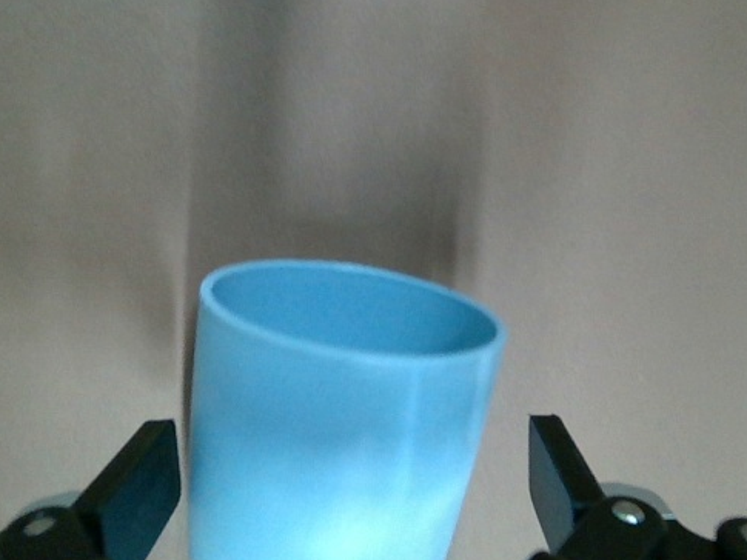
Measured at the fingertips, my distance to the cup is 5 cm.
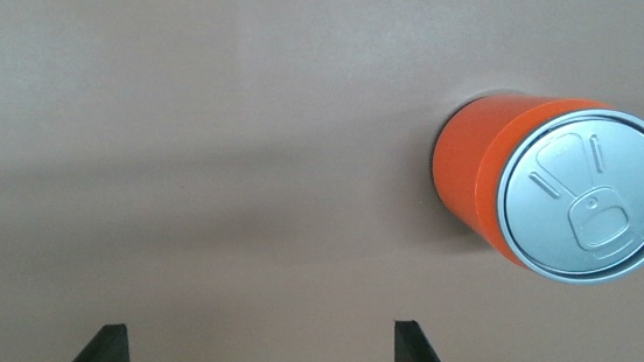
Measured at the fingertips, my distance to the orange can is 35 cm.
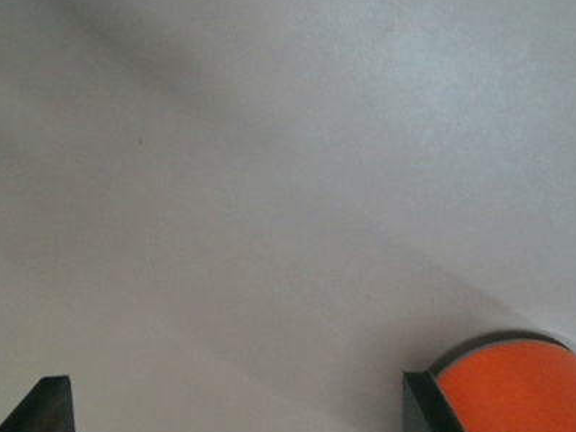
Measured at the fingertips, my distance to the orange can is 37 cm.
